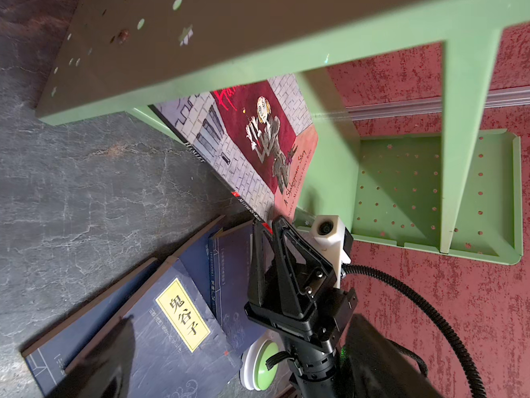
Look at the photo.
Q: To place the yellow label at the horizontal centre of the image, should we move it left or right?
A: Right.
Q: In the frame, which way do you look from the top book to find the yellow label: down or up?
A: Down.
